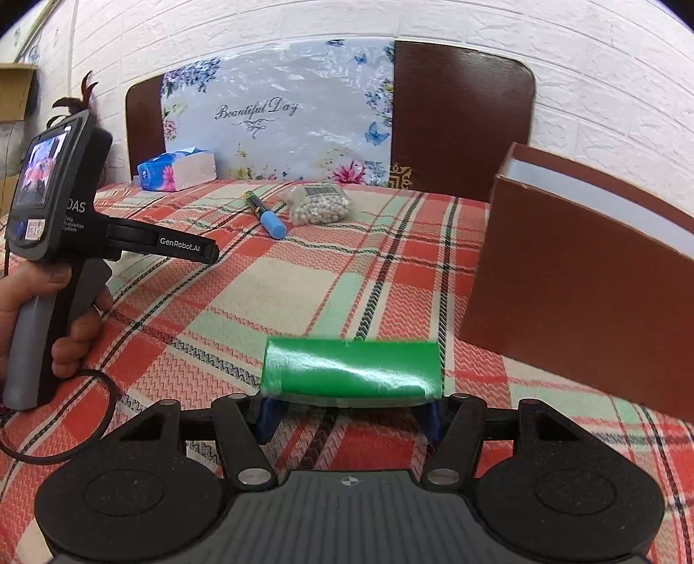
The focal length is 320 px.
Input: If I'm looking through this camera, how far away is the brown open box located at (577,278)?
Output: Approx. 13.5 centimetres
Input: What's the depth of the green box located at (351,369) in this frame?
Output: Approx. 9.6 centimetres
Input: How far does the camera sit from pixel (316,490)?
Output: Approx. 5.3 centimetres
